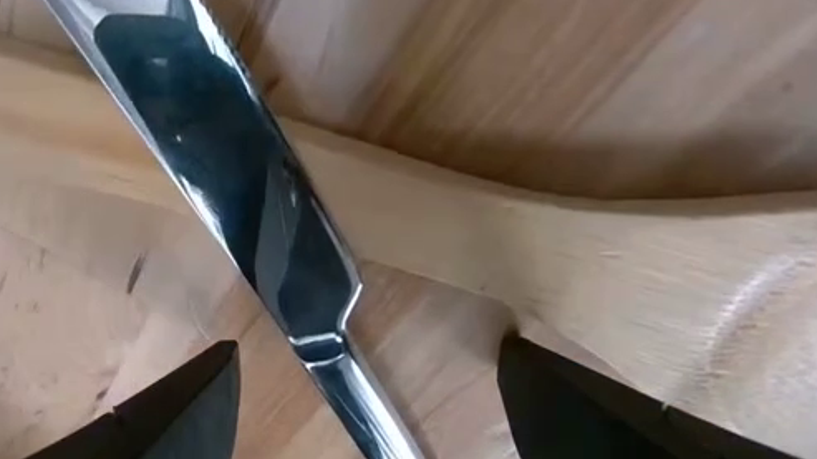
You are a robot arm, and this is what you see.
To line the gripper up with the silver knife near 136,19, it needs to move 3.8 cm left.
